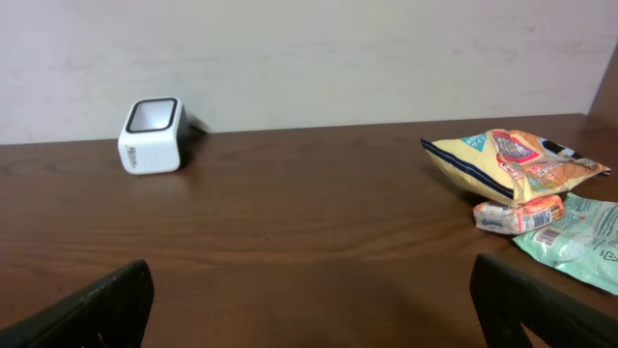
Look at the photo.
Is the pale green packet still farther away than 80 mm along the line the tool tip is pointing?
yep
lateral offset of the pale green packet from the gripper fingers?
It's 255 mm right.
